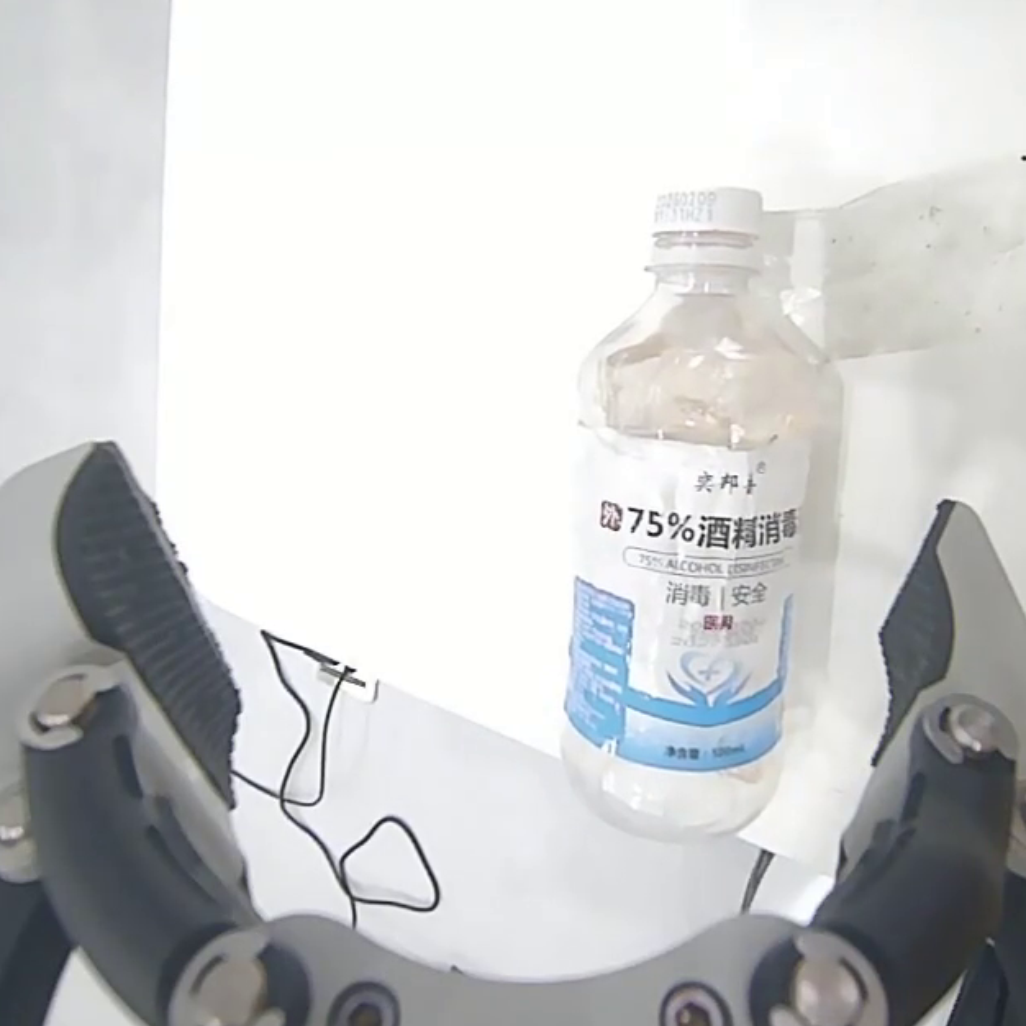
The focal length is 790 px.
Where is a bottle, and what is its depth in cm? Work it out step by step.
Pixel: (703, 399)
Edges: (648, 834), (726, 188)
Apparent size = sqrt((726 - 648)^2 + (834 - 188)^2) = 651 px
Real size ≈ 17.6 cm
Distance from the camera = focal length * real size / apparent size = 790 * 17.6 / 651 = 21.4 cm
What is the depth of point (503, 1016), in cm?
6.0
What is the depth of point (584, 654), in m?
0.226
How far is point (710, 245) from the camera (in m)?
0.201
